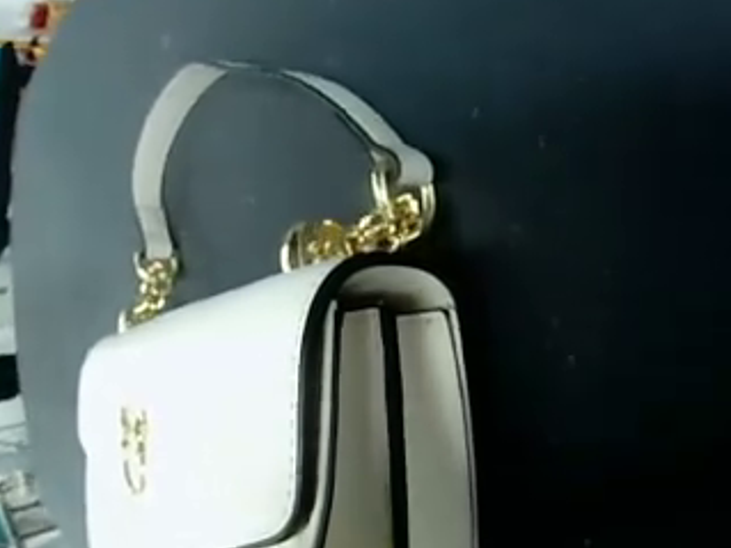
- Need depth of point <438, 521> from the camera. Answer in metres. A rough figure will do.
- 0.11 metres
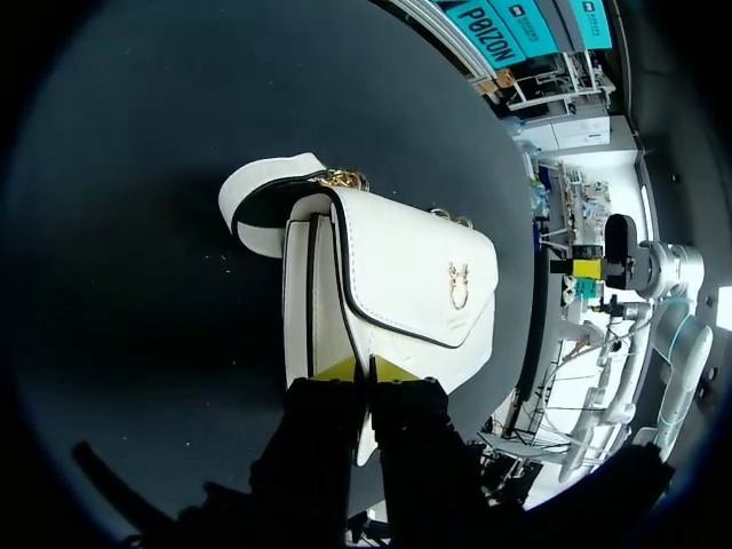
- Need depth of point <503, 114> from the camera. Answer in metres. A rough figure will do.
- 2.52 metres
